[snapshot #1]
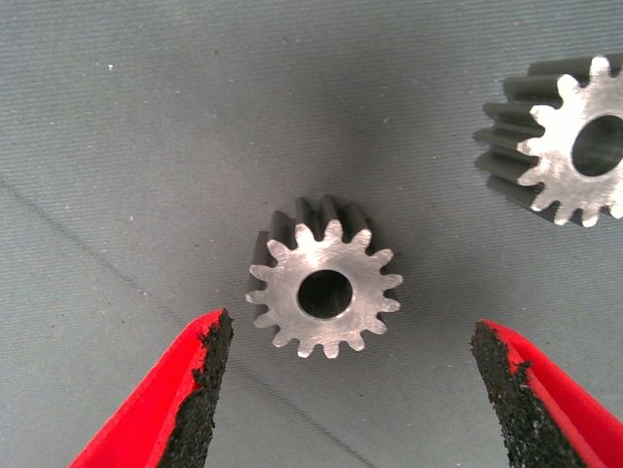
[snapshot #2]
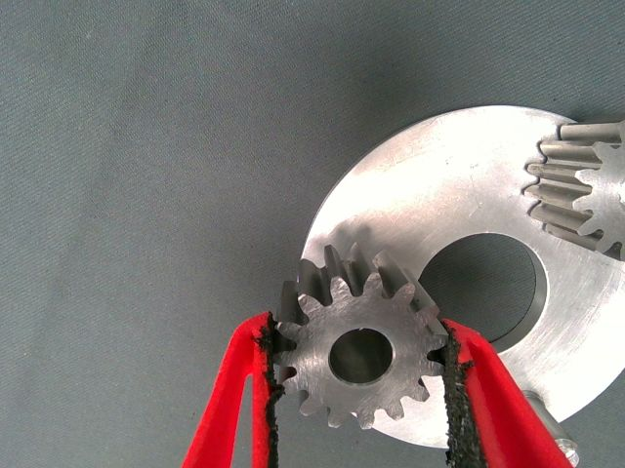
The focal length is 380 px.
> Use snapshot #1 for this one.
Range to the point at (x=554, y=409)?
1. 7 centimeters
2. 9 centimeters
1
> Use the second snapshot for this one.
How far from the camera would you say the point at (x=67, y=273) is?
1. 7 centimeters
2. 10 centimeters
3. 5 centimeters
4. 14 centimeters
4
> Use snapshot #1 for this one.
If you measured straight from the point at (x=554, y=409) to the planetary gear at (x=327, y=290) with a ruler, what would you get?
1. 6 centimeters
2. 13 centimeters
1
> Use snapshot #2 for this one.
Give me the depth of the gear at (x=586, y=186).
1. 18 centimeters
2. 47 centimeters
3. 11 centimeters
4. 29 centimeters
3
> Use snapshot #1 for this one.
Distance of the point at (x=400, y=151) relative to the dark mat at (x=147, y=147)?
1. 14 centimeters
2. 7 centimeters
2
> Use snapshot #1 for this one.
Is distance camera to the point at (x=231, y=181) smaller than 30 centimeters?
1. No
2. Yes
2
